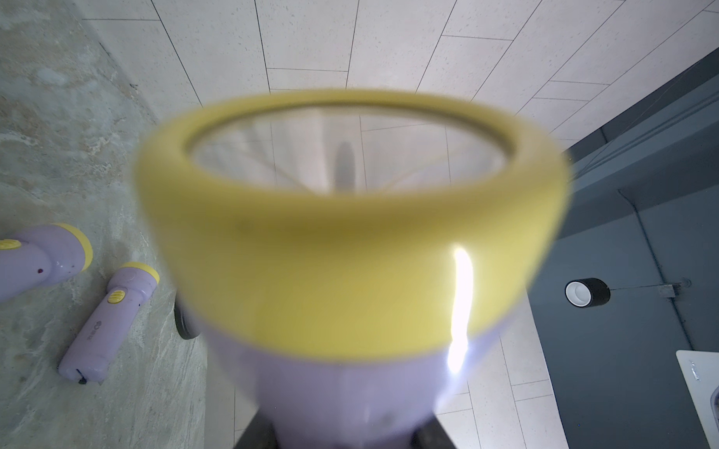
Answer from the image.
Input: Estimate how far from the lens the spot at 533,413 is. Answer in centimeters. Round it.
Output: Around 74 centimeters
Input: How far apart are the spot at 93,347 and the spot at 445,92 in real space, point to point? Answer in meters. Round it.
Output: Around 0.60 meters
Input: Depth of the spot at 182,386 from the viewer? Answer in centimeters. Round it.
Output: Around 43 centimeters
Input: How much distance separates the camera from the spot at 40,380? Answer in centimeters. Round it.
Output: Around 20 centimeters
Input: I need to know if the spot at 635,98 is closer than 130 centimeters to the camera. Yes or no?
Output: Yes
